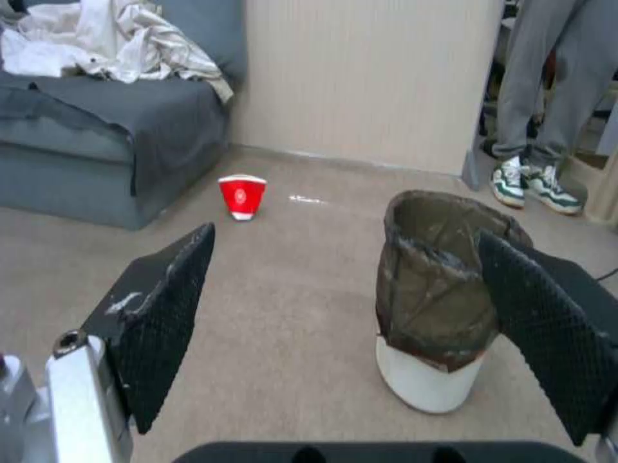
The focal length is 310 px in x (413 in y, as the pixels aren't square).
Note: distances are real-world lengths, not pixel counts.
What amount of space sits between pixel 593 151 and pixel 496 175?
24.82 inches

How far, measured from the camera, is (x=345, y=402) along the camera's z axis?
0.565 m

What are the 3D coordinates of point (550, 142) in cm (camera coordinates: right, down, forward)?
(102.0, -29.0, 130.6)

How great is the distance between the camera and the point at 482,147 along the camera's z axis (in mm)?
1911

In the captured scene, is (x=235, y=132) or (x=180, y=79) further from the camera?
(x=235, y=132)

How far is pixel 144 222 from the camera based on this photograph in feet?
3.101

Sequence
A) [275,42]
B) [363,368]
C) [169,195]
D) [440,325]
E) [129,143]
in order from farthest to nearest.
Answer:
[275,42]
[169,195]
[129,143]
[363,368]
[440,325]

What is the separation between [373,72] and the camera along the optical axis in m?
1.410

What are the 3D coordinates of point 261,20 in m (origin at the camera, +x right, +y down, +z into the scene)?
(-0.199, -0.705, 1.376)

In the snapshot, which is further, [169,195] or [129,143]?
[169,195]

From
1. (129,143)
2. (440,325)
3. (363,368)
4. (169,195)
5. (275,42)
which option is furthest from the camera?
(275,42)

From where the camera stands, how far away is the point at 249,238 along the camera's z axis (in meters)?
0.958

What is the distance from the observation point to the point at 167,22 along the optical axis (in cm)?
115.9

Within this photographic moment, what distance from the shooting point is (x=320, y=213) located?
1122 mm

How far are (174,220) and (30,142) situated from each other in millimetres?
386

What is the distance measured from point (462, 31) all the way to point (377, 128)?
457 millimetres

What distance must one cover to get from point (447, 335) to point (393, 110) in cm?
111.9

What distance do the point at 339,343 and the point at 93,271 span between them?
1.981 ft

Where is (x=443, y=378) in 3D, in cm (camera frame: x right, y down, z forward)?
(23.1, 18.3, 53.1)

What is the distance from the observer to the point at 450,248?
64.8cm

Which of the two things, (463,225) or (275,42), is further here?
(275,42)

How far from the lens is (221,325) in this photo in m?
0.676

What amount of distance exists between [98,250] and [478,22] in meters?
1.529
